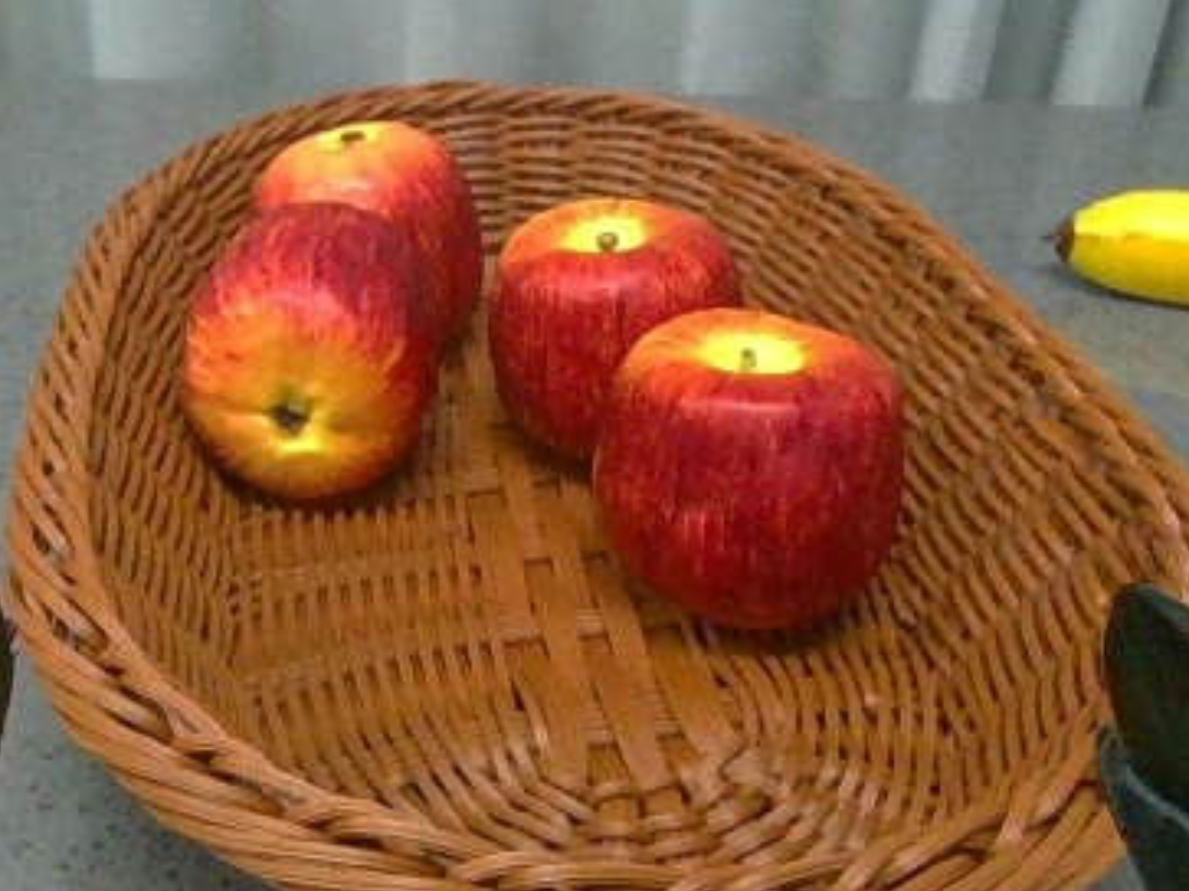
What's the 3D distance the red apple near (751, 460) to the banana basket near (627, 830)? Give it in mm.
Roughly 78 millimeters.
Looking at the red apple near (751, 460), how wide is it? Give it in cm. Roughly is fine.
Best guess: 7 centimeters.
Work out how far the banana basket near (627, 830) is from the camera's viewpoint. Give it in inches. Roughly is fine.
About 10 inches from the camera.
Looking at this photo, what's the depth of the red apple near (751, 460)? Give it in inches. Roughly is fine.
Its depth is about 11 inches.
